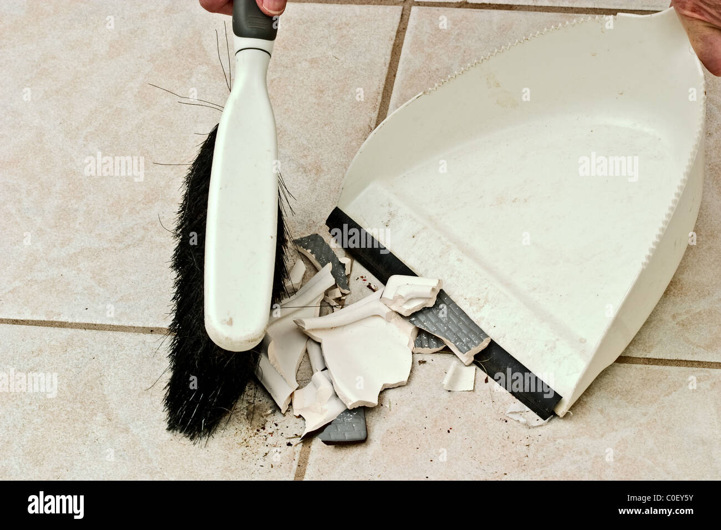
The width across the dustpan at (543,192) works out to 9 inches.
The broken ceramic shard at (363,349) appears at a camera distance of 31 inches.
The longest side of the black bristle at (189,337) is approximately 8 inches.
